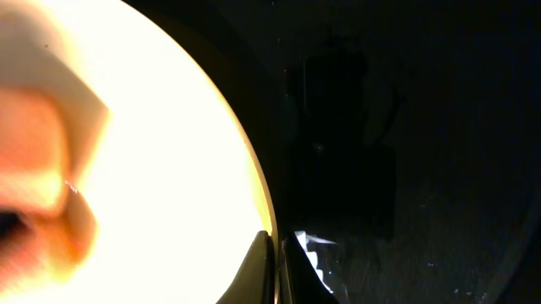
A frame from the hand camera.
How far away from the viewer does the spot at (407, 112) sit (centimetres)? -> The depth is 9 cm.
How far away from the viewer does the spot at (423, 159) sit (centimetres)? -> The depth is 10 cm.
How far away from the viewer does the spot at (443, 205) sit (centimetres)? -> The depth is 10 cm.
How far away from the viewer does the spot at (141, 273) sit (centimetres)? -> The depth is 13 cm.
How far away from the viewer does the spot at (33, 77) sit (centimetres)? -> The depth is 11 cm.
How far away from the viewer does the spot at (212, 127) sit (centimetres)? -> The depth is 10 cm.
